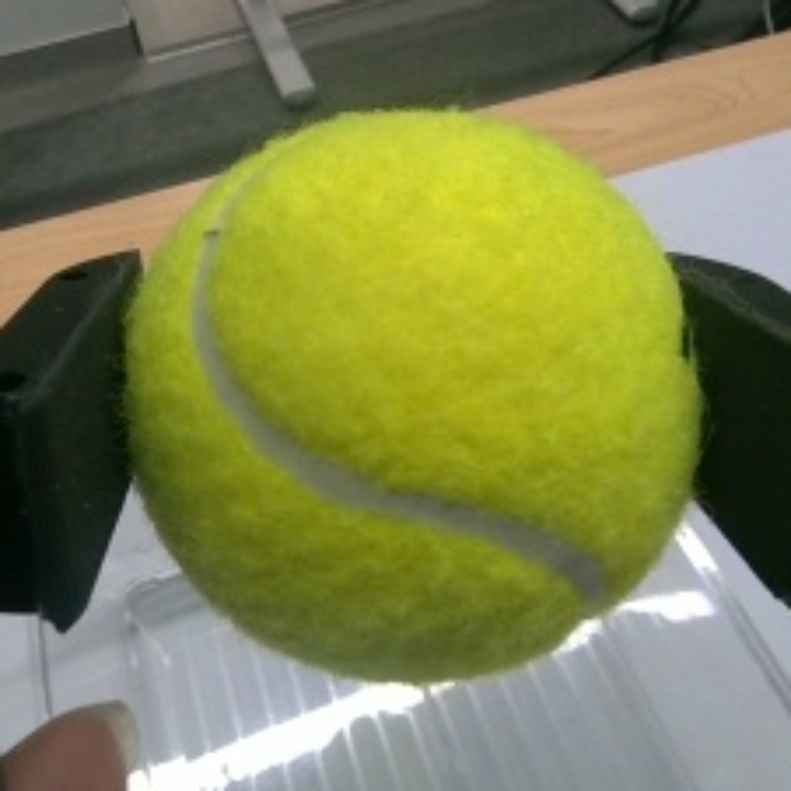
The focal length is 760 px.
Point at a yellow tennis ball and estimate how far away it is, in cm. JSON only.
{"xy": [414, 386], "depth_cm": 7.7}
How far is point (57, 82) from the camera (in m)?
1.627
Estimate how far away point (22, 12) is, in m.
1.558
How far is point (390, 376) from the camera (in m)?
0.077
